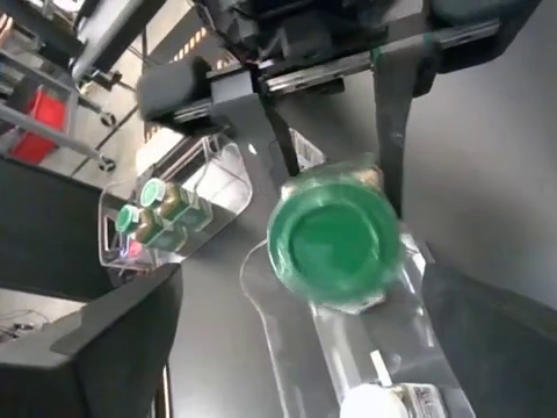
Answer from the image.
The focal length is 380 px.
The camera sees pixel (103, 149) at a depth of 3.10 m.
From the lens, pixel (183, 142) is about 0.72 m away.
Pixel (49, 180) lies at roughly 1.65 m from the camera.
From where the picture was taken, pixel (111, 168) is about 2.88 m away.
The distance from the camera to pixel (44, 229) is 1.58 m.
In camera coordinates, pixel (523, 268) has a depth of 0.32 m.
